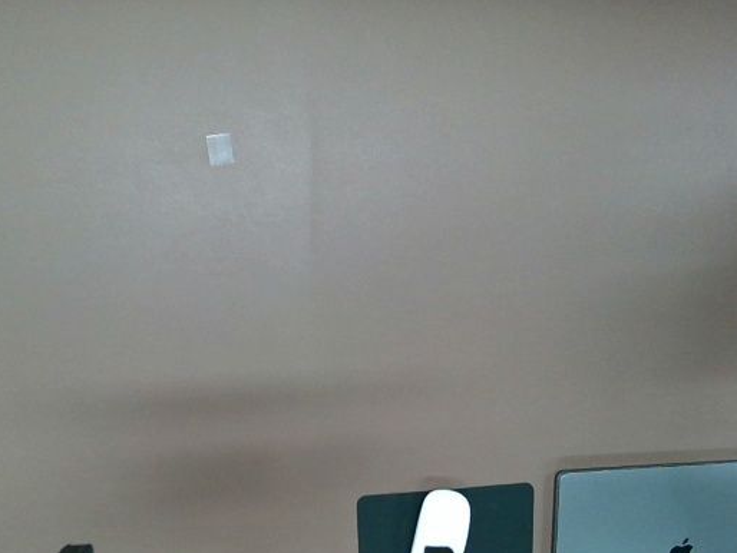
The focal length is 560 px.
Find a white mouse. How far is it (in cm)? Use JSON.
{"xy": [443, 522], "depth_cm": 63.3}
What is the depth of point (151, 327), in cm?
58.8
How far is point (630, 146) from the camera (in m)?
0.59
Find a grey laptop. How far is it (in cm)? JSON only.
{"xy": [651, 539], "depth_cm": 65.9}
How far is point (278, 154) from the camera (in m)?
0.57
